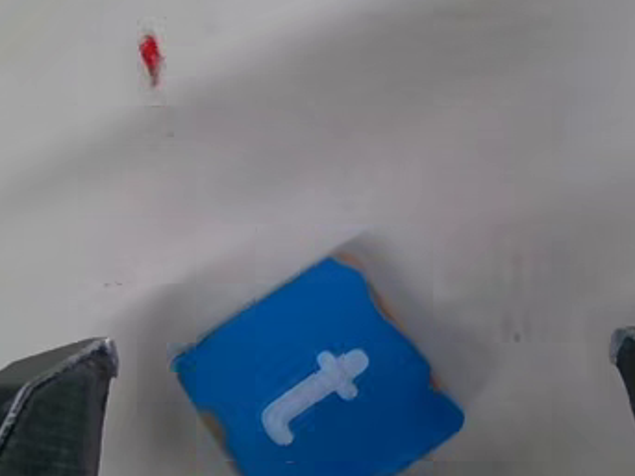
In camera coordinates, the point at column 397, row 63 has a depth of 13 centimeters.
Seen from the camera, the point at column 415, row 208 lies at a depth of 12 centimeters.
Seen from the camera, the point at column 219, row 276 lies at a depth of 11 centimeters.
